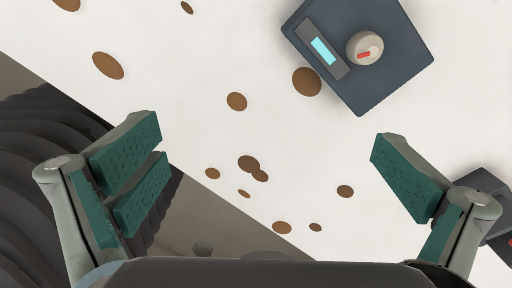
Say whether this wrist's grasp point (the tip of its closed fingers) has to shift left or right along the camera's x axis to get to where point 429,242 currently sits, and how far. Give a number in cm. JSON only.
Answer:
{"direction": "right", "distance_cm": 4.4}

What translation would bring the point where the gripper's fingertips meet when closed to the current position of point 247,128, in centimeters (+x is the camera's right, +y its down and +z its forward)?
(-1.8, -2.3, 19.4)

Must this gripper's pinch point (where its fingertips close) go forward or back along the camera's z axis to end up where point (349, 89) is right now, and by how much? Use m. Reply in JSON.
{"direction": "forward", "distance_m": 0.111}

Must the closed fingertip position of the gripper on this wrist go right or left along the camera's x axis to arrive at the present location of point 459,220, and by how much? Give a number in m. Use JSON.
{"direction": "right", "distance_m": 0.059}

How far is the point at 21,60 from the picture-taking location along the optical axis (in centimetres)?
28.3

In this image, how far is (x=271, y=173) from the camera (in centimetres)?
36.9

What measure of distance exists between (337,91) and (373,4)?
0.082m

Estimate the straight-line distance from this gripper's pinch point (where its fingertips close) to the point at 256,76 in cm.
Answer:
17.8

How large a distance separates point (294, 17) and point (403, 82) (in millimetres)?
132

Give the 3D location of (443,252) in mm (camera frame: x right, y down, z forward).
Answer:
(52, 30, 63)

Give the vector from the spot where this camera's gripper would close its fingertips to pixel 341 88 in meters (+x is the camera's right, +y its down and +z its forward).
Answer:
(0.085, -0.060, 0.111)

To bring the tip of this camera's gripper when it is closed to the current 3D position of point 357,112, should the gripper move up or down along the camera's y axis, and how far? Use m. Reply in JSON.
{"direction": "up", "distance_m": 0.037}

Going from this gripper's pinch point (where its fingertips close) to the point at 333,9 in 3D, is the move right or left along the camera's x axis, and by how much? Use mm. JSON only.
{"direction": "right", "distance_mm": 64}

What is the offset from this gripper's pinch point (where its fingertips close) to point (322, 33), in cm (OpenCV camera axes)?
(5.7, -10.6, 8.4)

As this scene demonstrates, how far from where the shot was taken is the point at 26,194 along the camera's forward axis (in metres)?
0.278

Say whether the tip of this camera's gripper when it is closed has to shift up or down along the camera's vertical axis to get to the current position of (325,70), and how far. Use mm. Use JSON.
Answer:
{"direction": "up", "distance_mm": 77}

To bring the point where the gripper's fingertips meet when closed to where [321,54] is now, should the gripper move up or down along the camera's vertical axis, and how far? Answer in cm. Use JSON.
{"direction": "up", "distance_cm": 8.8}

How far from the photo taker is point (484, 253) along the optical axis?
467 mm

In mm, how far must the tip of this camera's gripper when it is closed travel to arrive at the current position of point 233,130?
201

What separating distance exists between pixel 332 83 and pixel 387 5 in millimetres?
80
